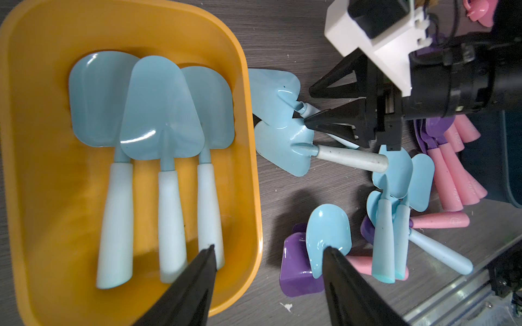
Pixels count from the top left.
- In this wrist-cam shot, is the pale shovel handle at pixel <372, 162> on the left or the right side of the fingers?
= right
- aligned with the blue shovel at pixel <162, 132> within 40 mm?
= no
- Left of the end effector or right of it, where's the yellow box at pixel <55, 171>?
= left
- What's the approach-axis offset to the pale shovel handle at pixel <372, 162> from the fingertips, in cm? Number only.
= 15.6
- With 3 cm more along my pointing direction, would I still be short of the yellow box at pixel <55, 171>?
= yes
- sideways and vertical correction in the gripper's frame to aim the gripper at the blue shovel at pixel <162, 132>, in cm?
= left by 9.6, then up by 3.1
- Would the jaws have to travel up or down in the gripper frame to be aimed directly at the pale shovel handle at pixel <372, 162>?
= down
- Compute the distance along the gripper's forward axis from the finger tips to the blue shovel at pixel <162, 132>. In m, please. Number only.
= 0.097
